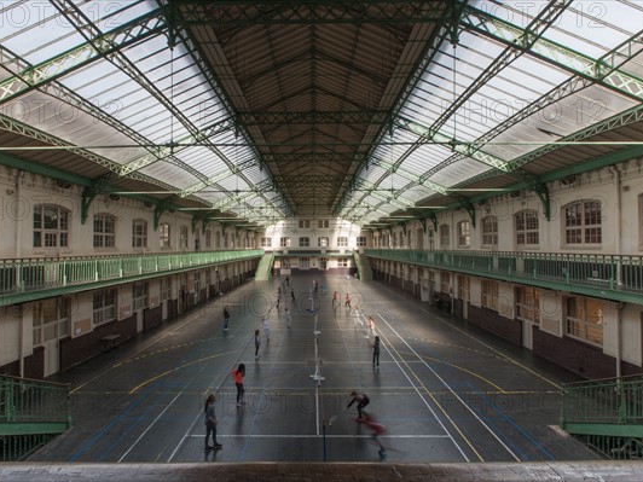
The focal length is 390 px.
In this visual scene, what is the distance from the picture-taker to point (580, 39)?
9.99 m

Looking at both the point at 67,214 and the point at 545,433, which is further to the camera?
the point at 67,214

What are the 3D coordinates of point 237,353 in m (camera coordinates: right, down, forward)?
(-4.14, 5.54, 19.18)

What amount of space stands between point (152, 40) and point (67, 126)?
4.93 m

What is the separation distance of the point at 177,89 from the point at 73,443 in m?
11.7

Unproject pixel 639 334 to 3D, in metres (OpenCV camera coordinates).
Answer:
(10.51, 3.07, 12.98)

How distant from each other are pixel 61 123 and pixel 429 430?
50.4 ft

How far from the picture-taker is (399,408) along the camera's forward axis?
12.6 m

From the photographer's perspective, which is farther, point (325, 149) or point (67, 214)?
point (325, 149)

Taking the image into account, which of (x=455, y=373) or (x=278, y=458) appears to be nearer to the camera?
(x=278, y=458)

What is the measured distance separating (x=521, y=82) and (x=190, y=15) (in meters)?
10.3

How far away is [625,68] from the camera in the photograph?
401 inches

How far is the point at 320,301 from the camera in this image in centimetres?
3587

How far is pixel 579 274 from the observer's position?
44.7ft

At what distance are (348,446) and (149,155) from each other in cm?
1525

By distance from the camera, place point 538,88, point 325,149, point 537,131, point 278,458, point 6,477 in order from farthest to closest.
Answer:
point 325,149, point 537,131, point 538,88, point 278,458, point 6,477

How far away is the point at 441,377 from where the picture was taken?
51.5 feet

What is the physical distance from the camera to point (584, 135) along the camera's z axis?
13.3m

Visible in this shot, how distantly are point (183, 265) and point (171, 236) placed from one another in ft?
15.1

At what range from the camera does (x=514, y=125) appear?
15276 mm

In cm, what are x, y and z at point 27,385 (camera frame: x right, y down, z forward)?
(-705, 348, 928)

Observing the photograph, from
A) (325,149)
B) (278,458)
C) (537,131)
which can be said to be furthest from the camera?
(325,149)

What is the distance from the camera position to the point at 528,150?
1704cm
